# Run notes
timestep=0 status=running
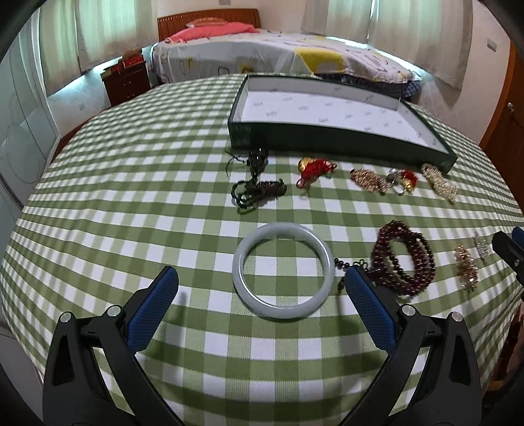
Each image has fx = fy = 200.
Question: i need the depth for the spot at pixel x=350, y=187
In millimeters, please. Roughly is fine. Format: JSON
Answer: {"result_mm": 185}

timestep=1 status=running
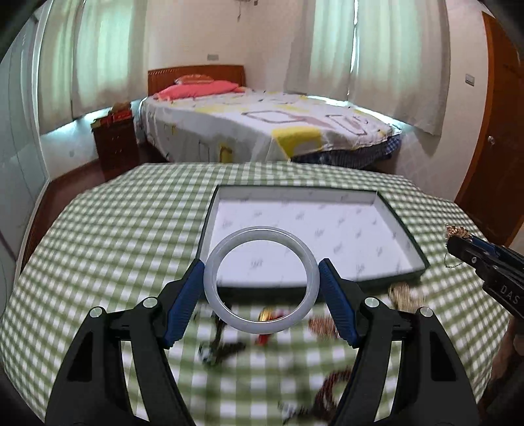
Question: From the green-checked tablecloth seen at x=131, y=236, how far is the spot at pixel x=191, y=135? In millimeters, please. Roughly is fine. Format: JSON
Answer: {"result_mm": 730}

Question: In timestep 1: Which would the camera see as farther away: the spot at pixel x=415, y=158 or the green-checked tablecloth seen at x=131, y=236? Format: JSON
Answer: {"result": "spot at pixel x=415, y=158"}

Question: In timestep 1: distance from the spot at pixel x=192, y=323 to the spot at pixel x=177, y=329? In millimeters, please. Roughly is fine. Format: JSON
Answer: {"result_mm": 156}

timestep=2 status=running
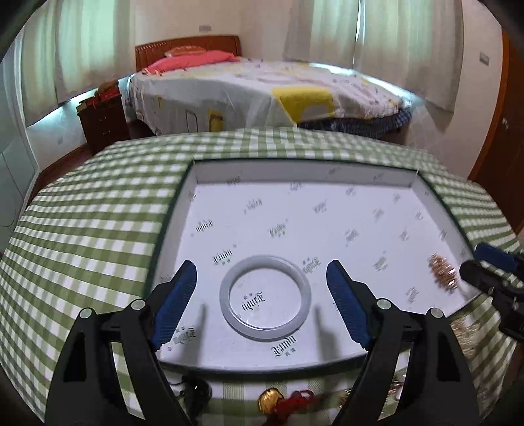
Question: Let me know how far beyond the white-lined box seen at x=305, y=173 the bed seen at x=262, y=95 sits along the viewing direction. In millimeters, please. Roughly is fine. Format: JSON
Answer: {"result_mm": 151}

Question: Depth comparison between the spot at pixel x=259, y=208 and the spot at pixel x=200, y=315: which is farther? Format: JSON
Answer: {"result": "spot at pixel x=259, y=208"}

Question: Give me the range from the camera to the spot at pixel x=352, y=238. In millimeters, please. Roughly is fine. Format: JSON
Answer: {"result_mm": 190}

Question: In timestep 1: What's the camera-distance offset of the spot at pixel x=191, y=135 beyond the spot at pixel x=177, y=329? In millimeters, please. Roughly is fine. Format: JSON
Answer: {"result_mm": 819}

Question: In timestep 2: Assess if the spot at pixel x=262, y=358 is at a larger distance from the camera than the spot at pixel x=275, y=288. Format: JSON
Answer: {"result": false}

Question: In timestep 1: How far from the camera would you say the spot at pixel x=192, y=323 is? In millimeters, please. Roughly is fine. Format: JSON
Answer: {"result_mm": 192}

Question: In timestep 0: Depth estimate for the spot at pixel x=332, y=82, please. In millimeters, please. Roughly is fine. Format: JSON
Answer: {"result_mm": 319}

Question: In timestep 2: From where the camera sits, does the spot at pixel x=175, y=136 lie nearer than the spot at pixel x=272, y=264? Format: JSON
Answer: {"result": false}

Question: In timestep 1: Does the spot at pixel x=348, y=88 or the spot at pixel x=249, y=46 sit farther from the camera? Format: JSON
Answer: {"result": "spot at pixel x=249, y=46"}

